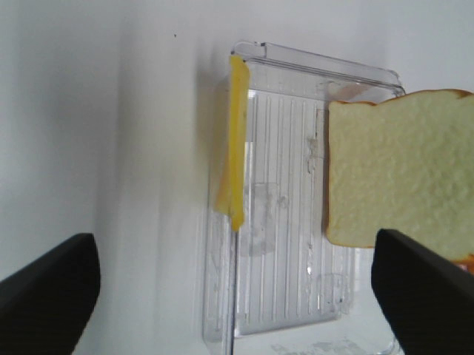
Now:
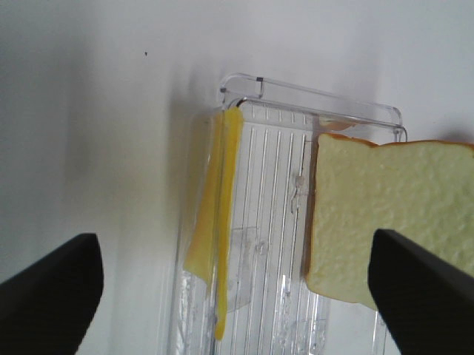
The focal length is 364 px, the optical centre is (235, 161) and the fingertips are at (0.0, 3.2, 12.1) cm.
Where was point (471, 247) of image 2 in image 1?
[462, 177]
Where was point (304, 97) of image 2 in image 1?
[306, 60]
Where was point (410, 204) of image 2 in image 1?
[408, 149]
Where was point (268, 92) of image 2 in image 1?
[271, 54]
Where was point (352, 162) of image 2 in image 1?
[357, 121]
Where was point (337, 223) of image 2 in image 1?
[348, 177]
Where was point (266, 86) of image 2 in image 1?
[270, 49]
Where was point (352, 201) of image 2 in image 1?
[360, 155]
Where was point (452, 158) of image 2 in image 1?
[439, 103]
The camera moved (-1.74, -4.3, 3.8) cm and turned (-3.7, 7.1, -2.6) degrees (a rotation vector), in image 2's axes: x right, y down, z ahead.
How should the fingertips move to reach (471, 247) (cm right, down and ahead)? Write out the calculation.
In image 1: (462, 177)
Lens distortion: small
Corrected for the turn = (462, 177) rotated by (3.7, -7.1, 2.6) degrees = (403, 162)
Disparity in y = 162 - 247 = -85 px
Pixels from centre = 162 - 161 = 1 px
Depth = (focal length * move down - pixels from centre * move ahead) / disparity = (364 * (-4.3) - 1 * 3.8) / (-85) = (-1565.2 - 3.8) / (-85) = -1569 / (-85) = 18.5 cm
Right of the camera ~ 11.8 cm
Down from the camera ~ 4.3 cm
From the fingertips = (right, down, depth) - fingertips = (11.8, 4.3, 18.5) - (0.0, 3.2, 12.1) = (11.8, 1.1, 6.4) cm
Is that point where the fingertips would close? no
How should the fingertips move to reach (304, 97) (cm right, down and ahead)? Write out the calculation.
In image 1: (306, 60)
Lens distortion: small
Corrected for the turn = (306, 60) rotated by (3.7, -7.1, 2.6) degrees = (266, 38)
Disparity in y = 38 - 97 = -59 px
Pixels from centre = 38 - 161 = -123 px
Depth = (focal length * move down - pixels from centre * move ahead) / disparity = (364 * (-4.3) - (-123) * 3.8) / (-59) = (-1565.2 - (-467.4)) / (-59) = -1097.8 / (-59) = 18.6 cm
Right of the camera = (x - centre x) * depth / focal length = (304 - 235) * 18.6 / 364 = 3.5 cm
Down from the camera = (y - centre y) * depth / focal length = (97 - 161) * 18.6 / 364 = -3.3 cm
From the fingertips = (right, down, depth) - fingertips = (3.5, -3.3, 18.6) - (0.0, 3.2, 12.1) = (3.5, -6.5, 6.5) cm
Is that point where the fingertips would close? no
